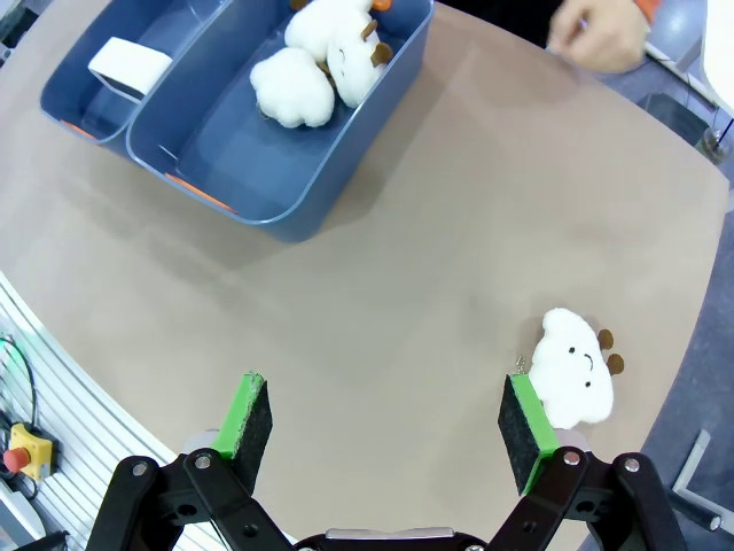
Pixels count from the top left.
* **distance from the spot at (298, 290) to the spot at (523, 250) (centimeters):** 22
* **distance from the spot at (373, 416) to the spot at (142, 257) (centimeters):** 29
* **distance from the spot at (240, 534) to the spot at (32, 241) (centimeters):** 56
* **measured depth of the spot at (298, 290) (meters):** 0.39
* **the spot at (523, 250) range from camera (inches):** 15
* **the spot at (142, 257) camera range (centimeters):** 41
